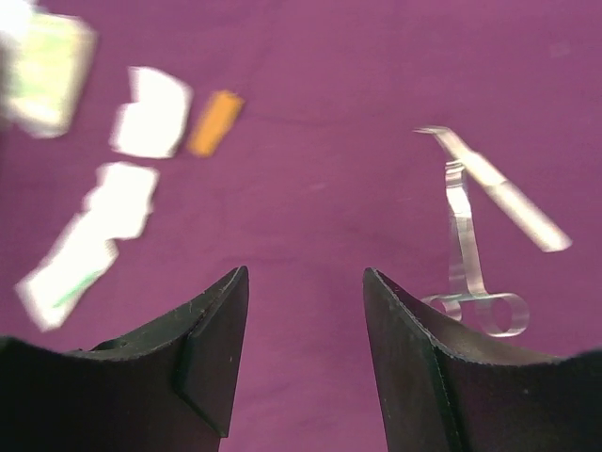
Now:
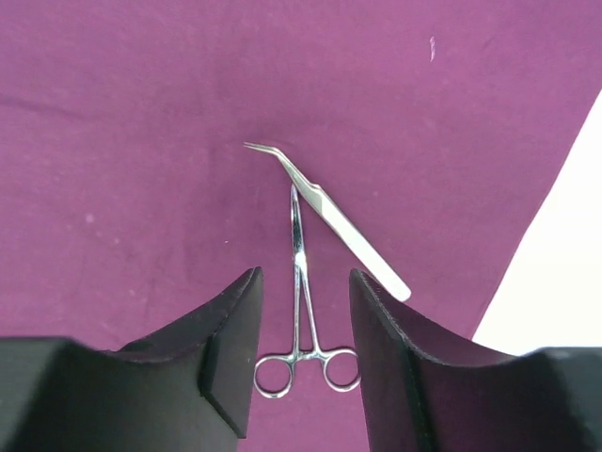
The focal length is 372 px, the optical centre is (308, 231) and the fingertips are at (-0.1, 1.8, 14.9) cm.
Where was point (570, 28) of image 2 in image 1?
out of view
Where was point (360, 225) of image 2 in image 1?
[516, 179]
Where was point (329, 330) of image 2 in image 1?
[492, 274]
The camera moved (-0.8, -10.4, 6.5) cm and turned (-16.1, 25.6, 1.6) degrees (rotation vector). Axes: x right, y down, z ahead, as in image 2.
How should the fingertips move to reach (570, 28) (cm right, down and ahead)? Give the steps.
In image 1: out of view, so can't triangulate
Estimated depth ≈ 17.4 cm
Right of the camera ≈ 12.5 cm
Down from the camera ≈ -9.7 cm
Offset = (right, down, depth) − fingertips = (12.5, -9.7, 17.4) − (-0.1, 1.8, 14.9) = (12.6, -11.5, 2.5) cm
Would closing now pinch that exact spot? no
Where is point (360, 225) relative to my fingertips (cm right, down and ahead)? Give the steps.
In image 1: (516, 179)
Lens distortion: small
Without the rotation = (516, 179) rotated by (16.1, -25.6, -1.6) degrees = (336, 75)
Shift in y = 75 − 225 = -150 px
Pixels from centre = 75 − 231 = -156 px
Depth = (focal length × move down − pixels from centre × move ahead) ÷ shift = (372 × (-10.4) − (-156) × 6.5) ÷ (-150) = (-3868.8 − (-1014)) ÷ (-150) = -2854.8 ÷ (-150) = 19.0 cm
Right of the camera = (x − centre x) × depth ÷ focal length = (360 − 308) × 19.0 ÷ 372 = 2.7 cm
Down from the camera = (y − centre y) × depth ÷ focal length = (225 − 231) × 19.0 ÷ 372 = -0.3 cm
Offset = (right, down, depth) − fingertips = (2.7, -0.3, 19.0) − (-0.1, 1.8, 14.9) = (2.8, -2.1, 4.1) cm
Would closing now pinch that exact spot? no
